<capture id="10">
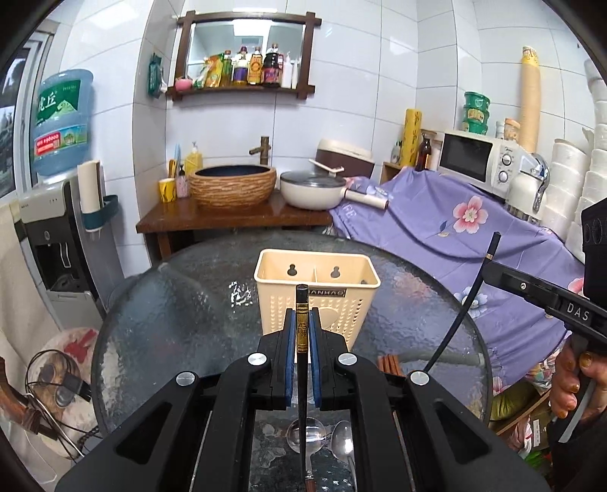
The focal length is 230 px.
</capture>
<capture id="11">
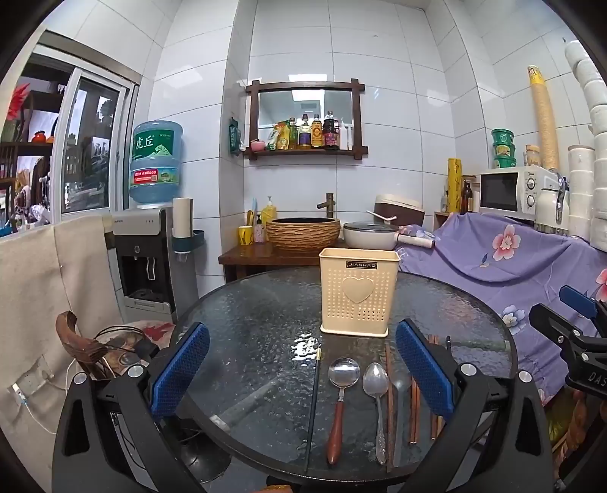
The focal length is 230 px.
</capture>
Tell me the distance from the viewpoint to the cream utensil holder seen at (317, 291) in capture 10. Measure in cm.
25.6 cm

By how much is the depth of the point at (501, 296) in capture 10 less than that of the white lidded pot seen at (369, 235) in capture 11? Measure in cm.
47.8 cm

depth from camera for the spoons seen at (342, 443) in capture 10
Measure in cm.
20.7 cm

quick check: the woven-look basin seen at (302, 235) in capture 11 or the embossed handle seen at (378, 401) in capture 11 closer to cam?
The embossed handle

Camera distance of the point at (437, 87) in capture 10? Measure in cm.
94.0 cm

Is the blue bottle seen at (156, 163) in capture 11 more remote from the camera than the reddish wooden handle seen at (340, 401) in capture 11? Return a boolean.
True

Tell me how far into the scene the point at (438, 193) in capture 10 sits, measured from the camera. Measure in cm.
91.0 cm

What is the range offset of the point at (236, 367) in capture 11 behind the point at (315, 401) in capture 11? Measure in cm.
6.7 cm

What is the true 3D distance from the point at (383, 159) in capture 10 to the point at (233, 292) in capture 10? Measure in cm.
128.7 cm

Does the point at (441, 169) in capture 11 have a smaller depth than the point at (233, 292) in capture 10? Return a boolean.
False

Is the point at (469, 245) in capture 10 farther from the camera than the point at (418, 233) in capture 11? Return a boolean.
False

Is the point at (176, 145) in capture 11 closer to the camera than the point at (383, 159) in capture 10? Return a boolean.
True

